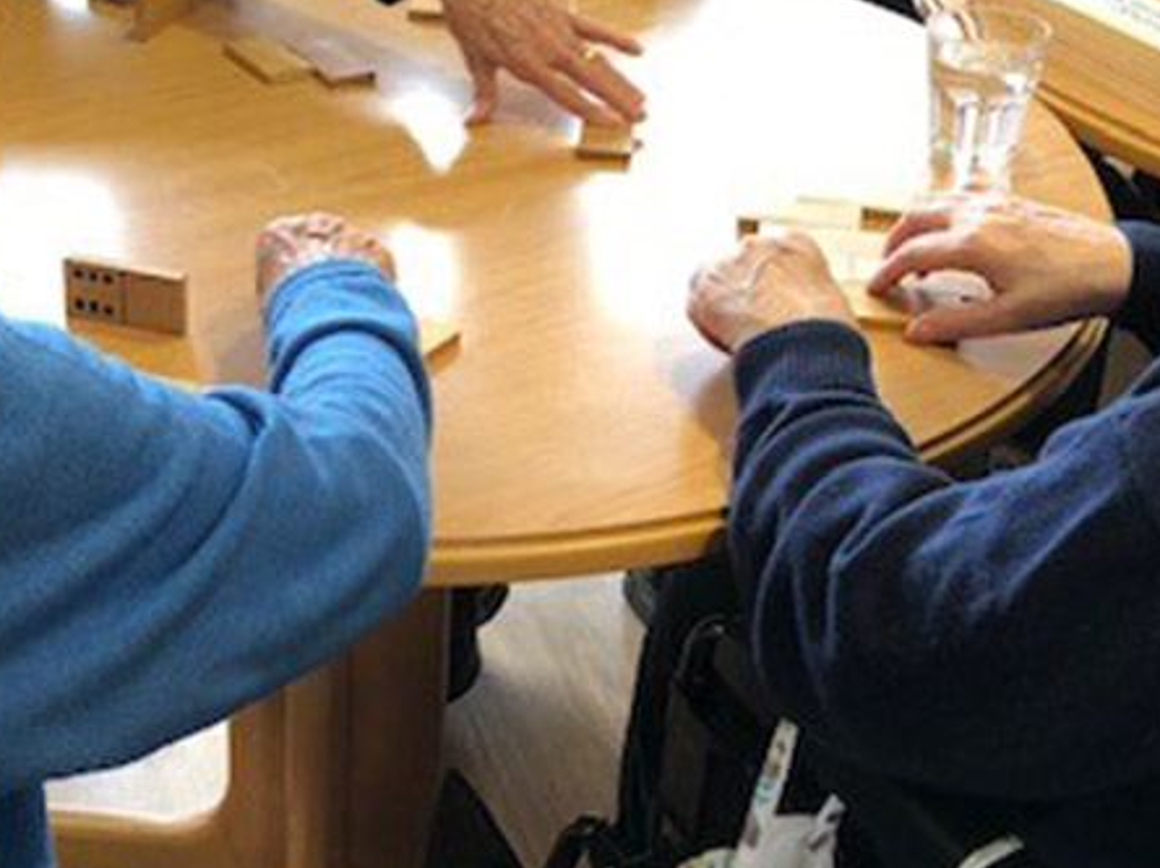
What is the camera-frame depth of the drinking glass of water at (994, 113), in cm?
152.2
